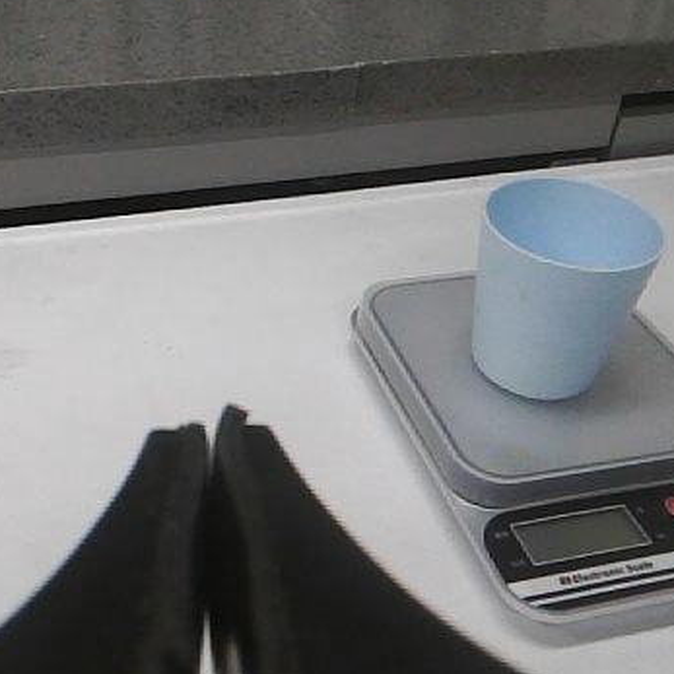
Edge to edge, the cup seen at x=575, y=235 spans 0.07 m.
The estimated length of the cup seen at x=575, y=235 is 0.10 m.
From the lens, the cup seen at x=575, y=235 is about 0.45 m away.
